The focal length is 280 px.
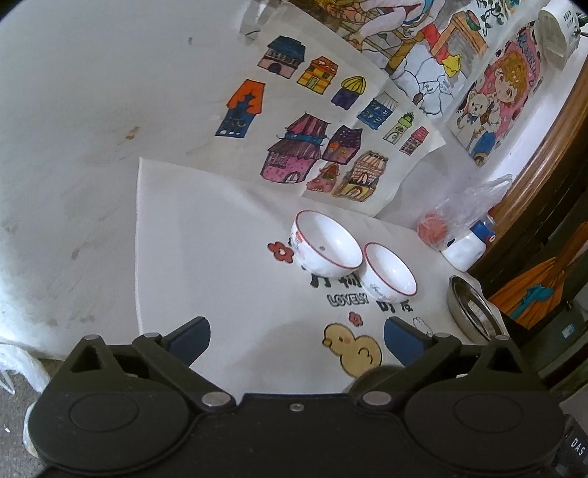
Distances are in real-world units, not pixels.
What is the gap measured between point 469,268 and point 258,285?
2.028 feet

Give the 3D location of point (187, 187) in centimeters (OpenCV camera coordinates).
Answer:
(-12.3, -7.5, 29.0)

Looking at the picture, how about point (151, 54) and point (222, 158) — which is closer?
point (151, 54)

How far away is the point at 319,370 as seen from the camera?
0.691ft

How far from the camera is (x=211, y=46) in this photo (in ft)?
0.718

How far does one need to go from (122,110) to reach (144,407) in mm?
307

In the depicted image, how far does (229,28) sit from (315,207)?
0.290 m

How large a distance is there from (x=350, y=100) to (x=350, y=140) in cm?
6.8

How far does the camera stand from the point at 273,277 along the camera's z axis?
0.264 m

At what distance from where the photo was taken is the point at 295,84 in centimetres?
29.0

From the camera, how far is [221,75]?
0.250 meters

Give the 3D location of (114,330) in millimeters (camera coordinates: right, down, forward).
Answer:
(-409, 172, 505)

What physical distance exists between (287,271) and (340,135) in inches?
8.66

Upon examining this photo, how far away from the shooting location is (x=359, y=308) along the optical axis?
29.9 centimetres

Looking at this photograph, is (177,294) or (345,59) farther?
(345,59)

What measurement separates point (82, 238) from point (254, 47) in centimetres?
34.8

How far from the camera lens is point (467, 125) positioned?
44.4 centimetres

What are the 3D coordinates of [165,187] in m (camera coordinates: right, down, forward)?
(-0.140, -0.071, 0.268)

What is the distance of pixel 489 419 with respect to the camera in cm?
4.3

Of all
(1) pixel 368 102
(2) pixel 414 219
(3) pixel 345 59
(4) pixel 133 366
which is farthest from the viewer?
(2) pixel 414 219

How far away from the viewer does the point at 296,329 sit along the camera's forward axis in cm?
23.0

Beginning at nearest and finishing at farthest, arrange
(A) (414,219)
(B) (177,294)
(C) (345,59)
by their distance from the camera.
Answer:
(B) (177,294)
(C) (345,59)
(A) (414,219)

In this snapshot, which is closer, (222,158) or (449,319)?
(222,158)
